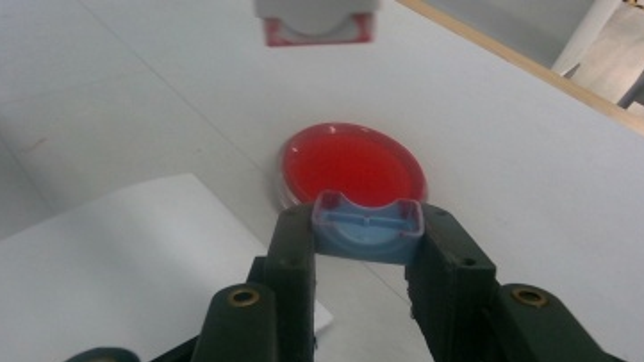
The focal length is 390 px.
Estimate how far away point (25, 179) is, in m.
0.173
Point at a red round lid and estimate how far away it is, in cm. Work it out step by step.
Pixel: (343, 157)
Endpoints: (282, 164), (418, 164)
Span in the image = 418 − 282 = 136 px
Physical span ≈ 7.4 cm
Depth = focal length × physical span / span in the image = 390 × 7.4 / 136 = 21.2 cm
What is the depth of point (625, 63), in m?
2.318
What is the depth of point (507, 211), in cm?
22.4
